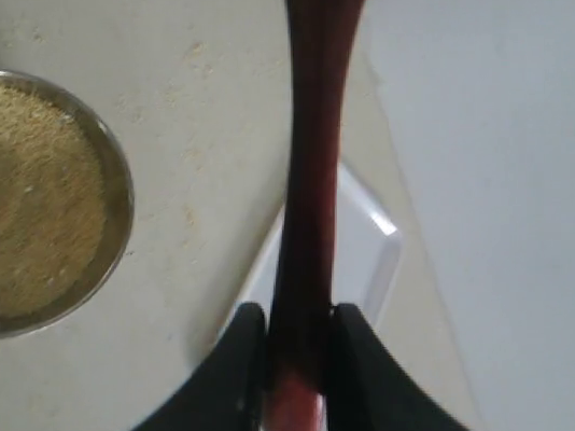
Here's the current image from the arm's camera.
[INFO] the point at (x=251, y=9) camera depth: 18.3 in
[INFO] the point at (x=60, y=28) / the point at (x=251, y=9) distance: 6.9 in
[INFO] depth reading for the point at (x=11, y=36): 13.0 in
[INFO] depth to the point at (x=62, y=217): 12.7 in
[INFO] real distance the point at (x=65, y=51) to the point at (x=11, y=36): 1.3 in
